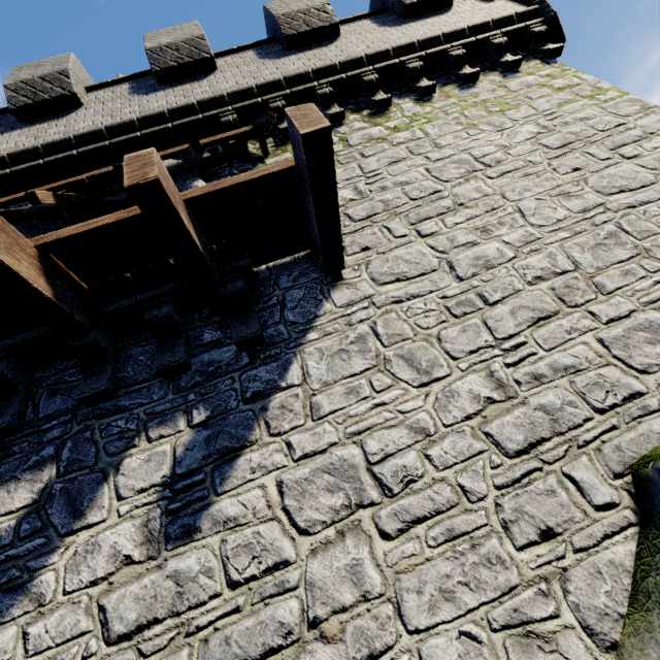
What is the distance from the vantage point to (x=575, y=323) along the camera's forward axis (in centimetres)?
357

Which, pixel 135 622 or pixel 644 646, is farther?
pixel 135 622

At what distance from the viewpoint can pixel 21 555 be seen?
2.91 m

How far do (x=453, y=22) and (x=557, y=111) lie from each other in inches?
148

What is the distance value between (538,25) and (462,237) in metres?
6.69

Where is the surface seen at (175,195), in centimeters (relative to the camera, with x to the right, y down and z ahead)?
(-147, -128, 314)

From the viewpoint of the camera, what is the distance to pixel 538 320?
364cm

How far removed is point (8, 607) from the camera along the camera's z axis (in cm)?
270

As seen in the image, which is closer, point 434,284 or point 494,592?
point 494,592

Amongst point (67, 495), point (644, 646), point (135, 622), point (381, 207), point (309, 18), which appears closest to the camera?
point (644, 646)

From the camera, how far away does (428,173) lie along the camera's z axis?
531 centimetres

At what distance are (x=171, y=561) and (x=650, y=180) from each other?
24.2ft

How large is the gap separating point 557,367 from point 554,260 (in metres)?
1.53

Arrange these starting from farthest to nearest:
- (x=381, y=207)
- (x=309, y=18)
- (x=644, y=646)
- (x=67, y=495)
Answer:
(x=309, y=18) → (x=381, y=207) → (x=67, y=495) → (x=644, y=646)

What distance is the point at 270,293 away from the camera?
14.0ft

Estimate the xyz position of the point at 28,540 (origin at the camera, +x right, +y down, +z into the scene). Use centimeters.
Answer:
(-271, 189, 296)

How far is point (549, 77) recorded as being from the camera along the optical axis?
6.63m

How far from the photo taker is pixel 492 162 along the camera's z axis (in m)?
5.30

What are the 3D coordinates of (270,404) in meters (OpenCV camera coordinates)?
(-0.62, 0.78, 3.43)

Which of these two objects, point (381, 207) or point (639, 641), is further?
point (381, 207)

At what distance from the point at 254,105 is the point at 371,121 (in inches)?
92.8

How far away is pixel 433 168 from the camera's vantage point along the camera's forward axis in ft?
17.6

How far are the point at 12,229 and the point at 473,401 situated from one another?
15.2ft
